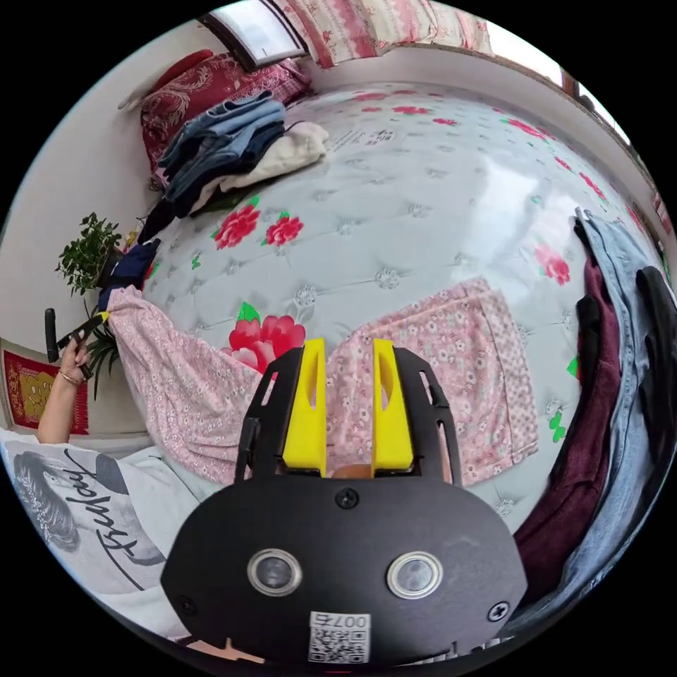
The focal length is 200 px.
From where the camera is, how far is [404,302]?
0.784ft

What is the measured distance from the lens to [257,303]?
304 millimetres

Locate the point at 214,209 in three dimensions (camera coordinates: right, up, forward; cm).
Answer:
(-36.9, 40.5, 44.6)

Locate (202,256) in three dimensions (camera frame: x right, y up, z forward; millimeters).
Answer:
(-336, 220, 399)

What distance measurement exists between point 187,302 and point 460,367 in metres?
0.526

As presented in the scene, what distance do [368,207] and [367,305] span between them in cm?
19.0

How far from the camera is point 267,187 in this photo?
0.398m

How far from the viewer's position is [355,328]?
0.813 feet

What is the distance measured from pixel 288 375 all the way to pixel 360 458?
171 mm

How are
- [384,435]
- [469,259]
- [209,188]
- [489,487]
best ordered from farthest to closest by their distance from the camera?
1. [209,188]
2. [469,259]
3. [489,487]
4. [384,435]

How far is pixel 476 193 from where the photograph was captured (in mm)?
244

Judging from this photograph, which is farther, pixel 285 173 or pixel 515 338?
pixel 285 173

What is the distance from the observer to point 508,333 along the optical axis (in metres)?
0.193

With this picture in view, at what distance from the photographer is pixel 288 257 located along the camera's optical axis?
12.16 inches

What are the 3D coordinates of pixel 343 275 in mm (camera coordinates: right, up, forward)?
(9, 99, 272)

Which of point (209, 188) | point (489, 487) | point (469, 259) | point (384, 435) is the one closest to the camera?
point (384, 435)

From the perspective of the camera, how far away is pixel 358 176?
1.053ft

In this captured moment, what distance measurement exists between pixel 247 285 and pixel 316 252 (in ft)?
0.444

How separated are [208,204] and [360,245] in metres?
0.543

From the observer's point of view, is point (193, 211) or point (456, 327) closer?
point (456, 327)

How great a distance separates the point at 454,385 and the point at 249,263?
1.260 feet

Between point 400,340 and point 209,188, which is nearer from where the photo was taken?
point 400,340

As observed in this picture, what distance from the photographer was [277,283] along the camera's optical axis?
11.87 inches
